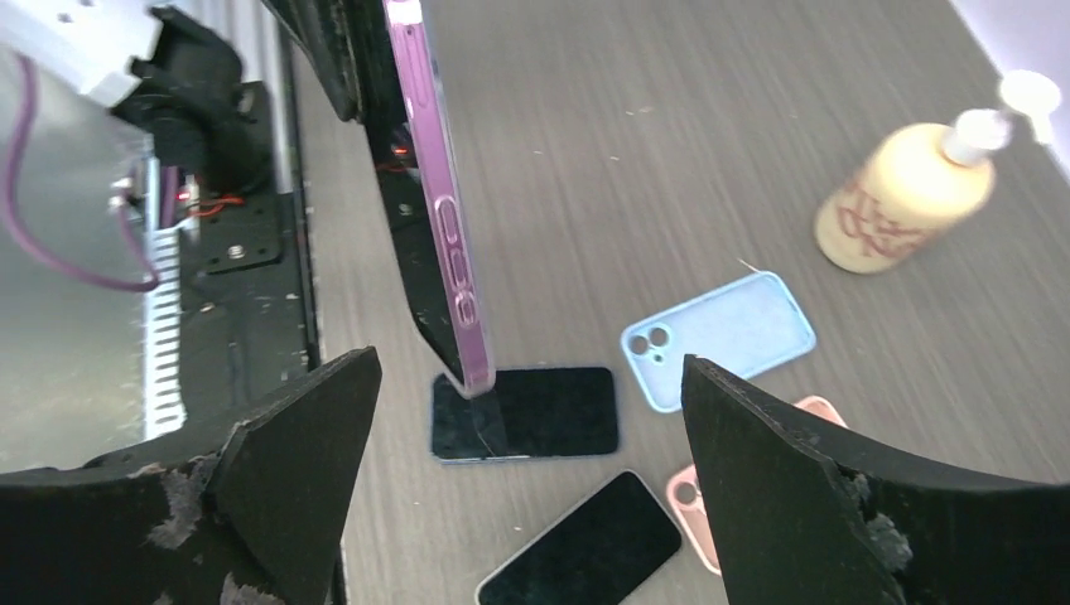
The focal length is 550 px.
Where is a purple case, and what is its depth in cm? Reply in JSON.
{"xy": [425, 106], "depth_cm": 14.7}
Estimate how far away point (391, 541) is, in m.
0.399
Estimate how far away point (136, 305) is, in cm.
45.7
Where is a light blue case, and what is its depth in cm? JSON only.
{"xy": [741, 327], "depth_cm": 45.6}
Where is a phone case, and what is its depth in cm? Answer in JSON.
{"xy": [681, 490], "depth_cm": 41.3}
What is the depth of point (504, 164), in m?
0.512
